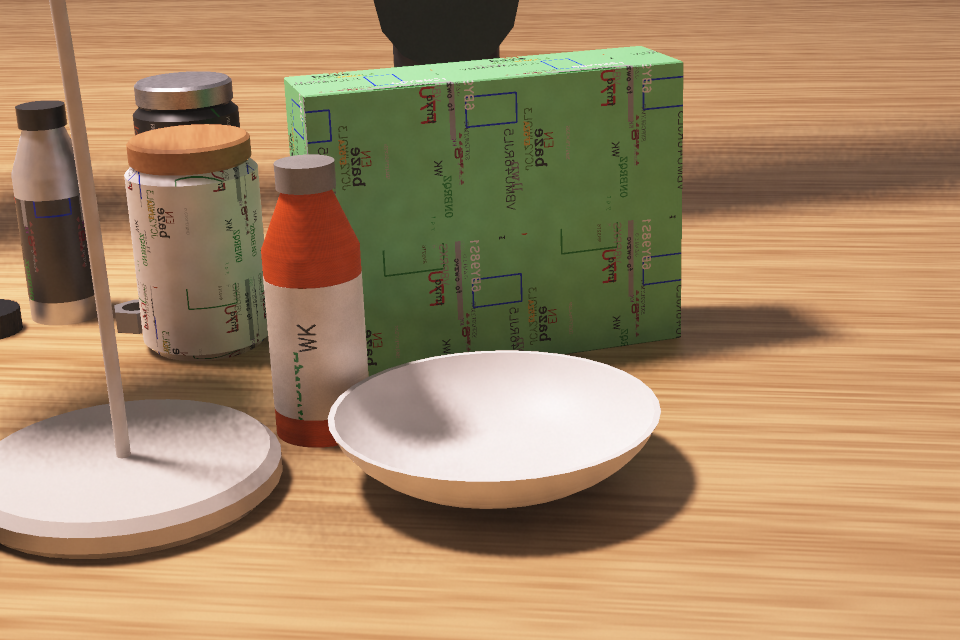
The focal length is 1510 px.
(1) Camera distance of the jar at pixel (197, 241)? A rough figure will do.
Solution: 862 mm.
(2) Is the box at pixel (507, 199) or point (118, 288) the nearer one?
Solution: The box at pixel (507, 199).
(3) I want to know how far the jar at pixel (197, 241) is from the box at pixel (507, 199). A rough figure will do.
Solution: 180 mm.
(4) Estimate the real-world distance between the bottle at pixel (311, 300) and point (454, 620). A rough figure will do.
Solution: 203 mm.
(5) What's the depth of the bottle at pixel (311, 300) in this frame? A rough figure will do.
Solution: 743 mm.
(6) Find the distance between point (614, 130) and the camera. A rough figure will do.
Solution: 846 mm.
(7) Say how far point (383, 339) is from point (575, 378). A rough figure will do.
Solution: 124 mm.
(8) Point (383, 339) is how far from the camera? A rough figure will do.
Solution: 844 mm.
